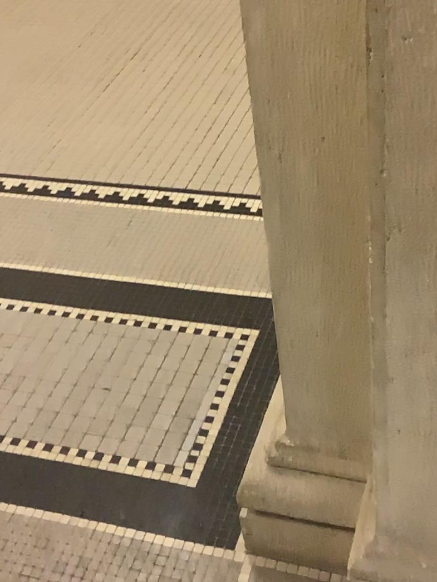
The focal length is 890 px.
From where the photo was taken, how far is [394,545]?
53.0 inches

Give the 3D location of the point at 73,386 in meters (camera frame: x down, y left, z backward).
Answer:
(0.22, 0.34, -2.07)

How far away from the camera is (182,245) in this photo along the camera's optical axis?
8.00 feet

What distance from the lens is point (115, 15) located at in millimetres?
3785

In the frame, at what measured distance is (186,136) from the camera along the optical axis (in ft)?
9.51

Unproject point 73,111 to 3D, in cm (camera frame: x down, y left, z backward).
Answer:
(-64, 51, -314)

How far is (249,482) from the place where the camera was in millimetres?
1562

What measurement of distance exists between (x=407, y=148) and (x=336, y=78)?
22 cm

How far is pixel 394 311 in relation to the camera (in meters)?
1.06

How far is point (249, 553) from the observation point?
1.64m

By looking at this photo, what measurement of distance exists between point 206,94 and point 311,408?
1.89 metres

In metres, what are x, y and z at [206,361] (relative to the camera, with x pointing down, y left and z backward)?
(0.17, 0.03, -2.08)

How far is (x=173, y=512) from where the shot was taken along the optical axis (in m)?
1.76

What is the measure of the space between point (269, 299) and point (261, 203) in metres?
0.23

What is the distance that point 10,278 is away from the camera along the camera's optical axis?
2.43m
